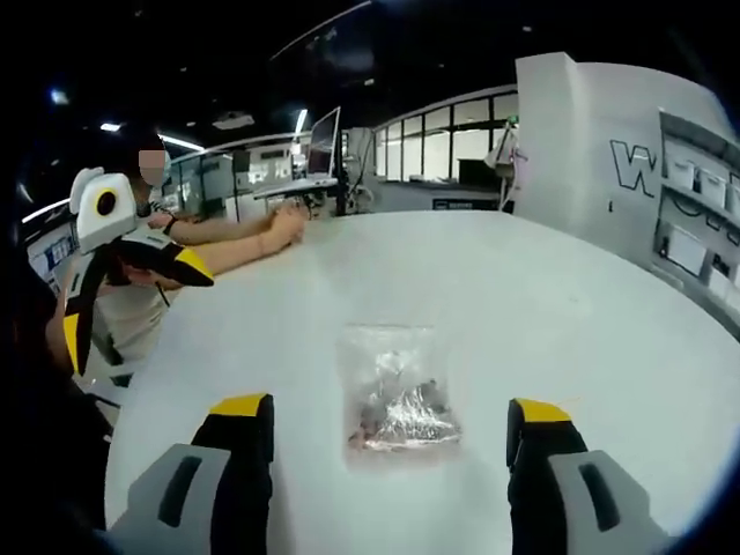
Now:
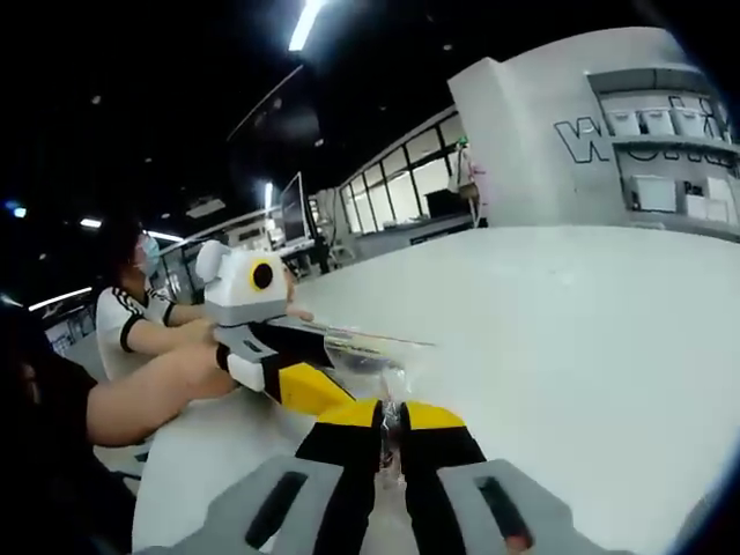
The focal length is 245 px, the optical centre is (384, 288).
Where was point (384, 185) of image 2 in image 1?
[421, 138]
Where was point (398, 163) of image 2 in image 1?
[441, 121]
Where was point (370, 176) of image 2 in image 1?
[409, 125]
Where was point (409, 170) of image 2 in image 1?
[450, 131]
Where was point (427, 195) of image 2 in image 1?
[460, 161]
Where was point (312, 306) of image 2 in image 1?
[318, 253]
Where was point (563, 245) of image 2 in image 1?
[589, 269]
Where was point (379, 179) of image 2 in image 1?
[417, 131]
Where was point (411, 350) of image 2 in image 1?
[416, 348]
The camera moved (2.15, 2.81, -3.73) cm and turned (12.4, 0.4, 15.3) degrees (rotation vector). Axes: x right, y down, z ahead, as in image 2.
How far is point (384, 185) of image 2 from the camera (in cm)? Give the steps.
Same point in image 1: (421, 138)
Lens distortion: too large to triangulate
Depth ≈ 471.9 cm
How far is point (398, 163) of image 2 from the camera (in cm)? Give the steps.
Same point in image 1: (441, 121)
Lens distortion: too large to triangulate
Depth ≈ 418.6 cm
